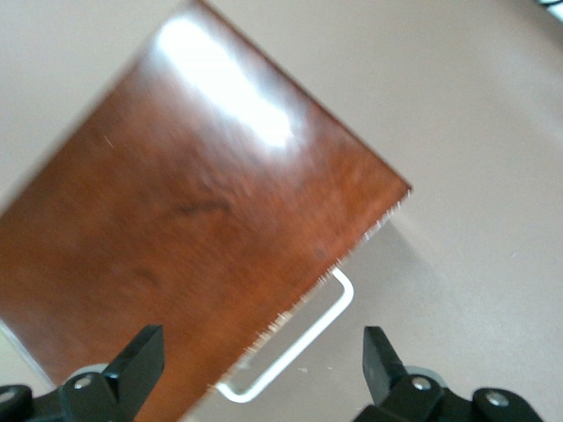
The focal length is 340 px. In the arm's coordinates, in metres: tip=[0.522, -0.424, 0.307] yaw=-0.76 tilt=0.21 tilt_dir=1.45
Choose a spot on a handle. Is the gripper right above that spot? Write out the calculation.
Handle: pixel (302, 341)
Where the gripper would land: (289, 303)
Offset right in the image: about -0.010 m, ignoring height (the point only appears right of the landing spot because of the viewpoint)
Offset up in the image: about -0.090 m
Image right, in the arm's axes = (cos(yaw), sin(yaw)) = (cos(-0.76), sin(-0.76)) = (0.725, -0.689)
Image up, in the arm's axes = (-sin(yaw), cos(yaw)) = (0.689, 0.725)
Move = offset right * image right + offset up * image up = -0.010 * (0.725, -0.689) + (-0.090) * (0.689, 0.725) = (-0.069, -0.058) m
Target = tip + move = (0.522, -0.424) + (-0.069, -0.058) = (0.453, -0.482) m
Distance to move = sqrt((-0.069)^2 + (-0.058)^2) = 0.090 m
Lined up (within 0.02 m)? 0.090 >= 0.02, so no
